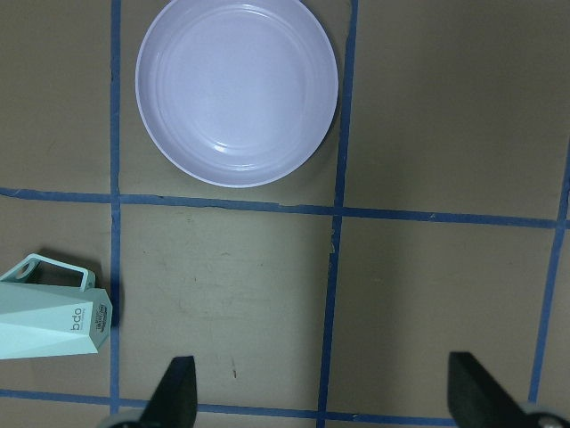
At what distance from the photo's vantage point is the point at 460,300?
46.0cm

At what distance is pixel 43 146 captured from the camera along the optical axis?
443 mm

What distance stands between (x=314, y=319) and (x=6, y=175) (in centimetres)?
37.3

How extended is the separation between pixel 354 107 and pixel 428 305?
0.232 m

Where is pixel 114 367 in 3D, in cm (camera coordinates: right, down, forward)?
(-20.0, 17.6, 47.7)

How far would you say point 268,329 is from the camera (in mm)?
468

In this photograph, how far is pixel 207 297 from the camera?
0.464 meters

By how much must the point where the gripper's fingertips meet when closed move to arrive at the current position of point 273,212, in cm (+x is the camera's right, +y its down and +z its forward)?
(-2.7, -6.1, 28.9)

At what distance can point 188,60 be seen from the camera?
42.1cm

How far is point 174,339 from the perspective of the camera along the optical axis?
1.546 feet

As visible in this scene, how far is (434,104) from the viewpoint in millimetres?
430

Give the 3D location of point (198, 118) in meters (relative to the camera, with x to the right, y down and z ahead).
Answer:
(-0.093, -0.102, 0.430)

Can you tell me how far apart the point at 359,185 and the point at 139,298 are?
0.902ft

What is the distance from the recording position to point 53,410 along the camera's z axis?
1.594 feet

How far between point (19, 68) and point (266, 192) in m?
0.290

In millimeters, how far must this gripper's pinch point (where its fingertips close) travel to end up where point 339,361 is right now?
333

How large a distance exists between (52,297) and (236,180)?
219 mm

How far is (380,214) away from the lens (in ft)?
1.467

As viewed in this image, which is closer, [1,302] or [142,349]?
[1,302]

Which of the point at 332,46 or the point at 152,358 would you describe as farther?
the point at 152,358

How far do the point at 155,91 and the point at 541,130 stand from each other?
1.320ft

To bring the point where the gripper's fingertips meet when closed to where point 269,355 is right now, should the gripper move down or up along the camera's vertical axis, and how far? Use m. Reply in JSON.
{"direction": "down", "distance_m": 0.102}

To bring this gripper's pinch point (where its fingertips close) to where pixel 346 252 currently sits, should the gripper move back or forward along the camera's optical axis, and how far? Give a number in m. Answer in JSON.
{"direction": "forward", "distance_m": 0.294}

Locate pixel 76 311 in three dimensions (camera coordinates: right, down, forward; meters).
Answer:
(-0.209, 0.095, 0.409)

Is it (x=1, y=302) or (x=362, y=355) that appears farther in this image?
(x=362, y=355)
